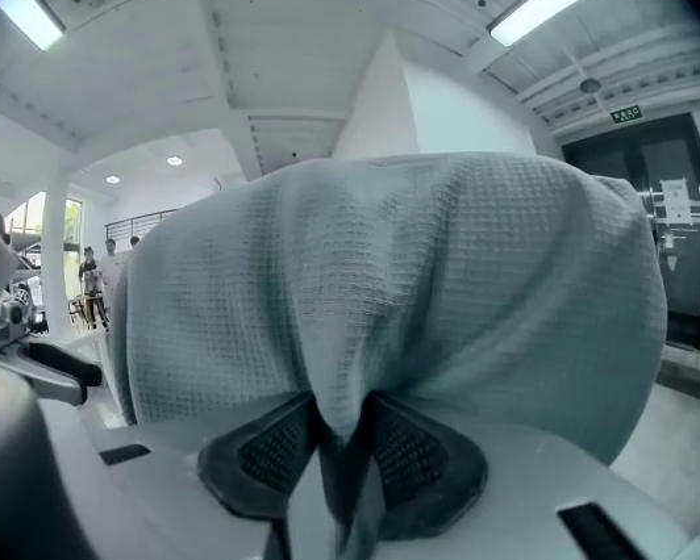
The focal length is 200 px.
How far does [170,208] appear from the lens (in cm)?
573.4

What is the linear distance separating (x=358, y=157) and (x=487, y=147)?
1.14 meters

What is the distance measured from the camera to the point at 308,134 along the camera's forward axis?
234.0cm

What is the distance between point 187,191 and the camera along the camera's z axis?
5.95 m

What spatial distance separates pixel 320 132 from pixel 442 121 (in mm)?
1913

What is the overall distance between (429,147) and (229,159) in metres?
7.28

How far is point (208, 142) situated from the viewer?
4.32 m

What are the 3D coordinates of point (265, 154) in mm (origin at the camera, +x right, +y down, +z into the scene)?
(-1274, -1945, 2644)

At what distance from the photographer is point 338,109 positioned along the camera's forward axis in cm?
175.9

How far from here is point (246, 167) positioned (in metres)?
2.58

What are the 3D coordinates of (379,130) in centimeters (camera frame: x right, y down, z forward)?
(23.2, -114.3, 133.1)

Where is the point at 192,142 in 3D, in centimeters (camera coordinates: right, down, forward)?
(-431.9, -394.7, 405.0)

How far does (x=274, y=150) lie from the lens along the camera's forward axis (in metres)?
2.60

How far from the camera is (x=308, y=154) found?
284.2 centimetres

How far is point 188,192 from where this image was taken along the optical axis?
19.639 ft
